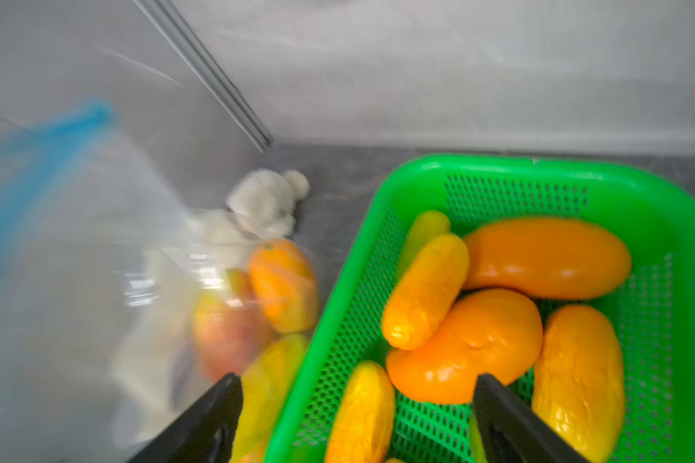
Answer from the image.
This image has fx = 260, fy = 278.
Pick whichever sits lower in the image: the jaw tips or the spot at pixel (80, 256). the jaw tips
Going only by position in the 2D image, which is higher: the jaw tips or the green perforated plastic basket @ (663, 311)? the green perforated plastic basket @ (663, 311)
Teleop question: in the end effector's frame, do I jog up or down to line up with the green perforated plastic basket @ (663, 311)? down
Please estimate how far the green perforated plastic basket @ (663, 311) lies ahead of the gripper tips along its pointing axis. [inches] roughly 3.4 inches
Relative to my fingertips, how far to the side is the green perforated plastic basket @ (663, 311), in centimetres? 21.9 centimetres right
